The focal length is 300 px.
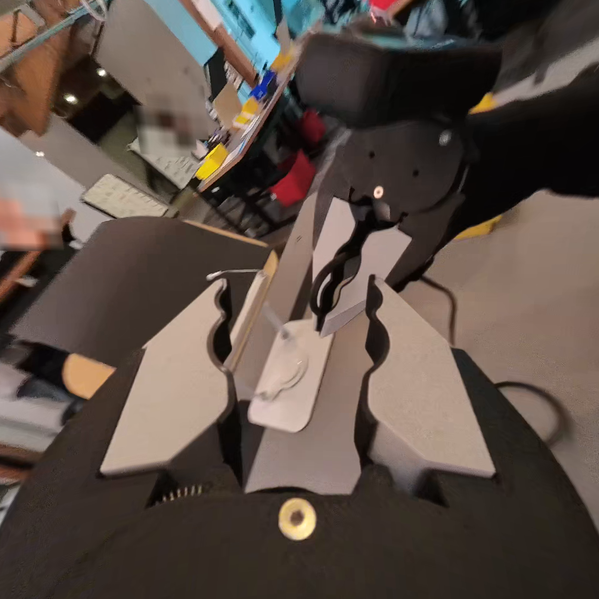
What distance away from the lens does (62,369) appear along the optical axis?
1807mm

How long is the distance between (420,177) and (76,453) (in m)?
0.186

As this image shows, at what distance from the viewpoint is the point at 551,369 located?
317 millimetres

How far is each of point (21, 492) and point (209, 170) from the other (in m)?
2.921

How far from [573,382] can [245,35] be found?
6622mm

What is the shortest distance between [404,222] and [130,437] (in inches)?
6.75

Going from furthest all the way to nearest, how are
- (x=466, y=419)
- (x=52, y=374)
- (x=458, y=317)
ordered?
(x=52, y=374), (x=458, y=317), (x=466, y=419)

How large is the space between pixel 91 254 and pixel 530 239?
74.4 centimetres

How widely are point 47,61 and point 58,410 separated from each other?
520.5cm

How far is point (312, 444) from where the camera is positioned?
465 millimetres

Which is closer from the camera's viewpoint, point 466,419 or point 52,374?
point 466,419

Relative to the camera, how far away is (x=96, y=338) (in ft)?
1.535

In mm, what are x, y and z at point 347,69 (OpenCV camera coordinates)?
(16, -77, 104)

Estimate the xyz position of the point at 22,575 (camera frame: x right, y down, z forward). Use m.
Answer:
(-0.042, 0.042, 0.045)

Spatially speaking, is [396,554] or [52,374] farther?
[52,374]

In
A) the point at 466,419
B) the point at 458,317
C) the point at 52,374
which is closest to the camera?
the point at 466,419

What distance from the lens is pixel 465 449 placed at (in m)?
0.062

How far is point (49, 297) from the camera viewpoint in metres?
0.559

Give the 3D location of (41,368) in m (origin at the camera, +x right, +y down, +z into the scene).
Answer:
(-1.505, 0.406, 1.748)

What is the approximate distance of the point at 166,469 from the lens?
0.060 m

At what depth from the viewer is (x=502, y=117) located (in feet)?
0.610

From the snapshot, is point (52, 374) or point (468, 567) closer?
point (468, 567)

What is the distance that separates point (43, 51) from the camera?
4622 mm
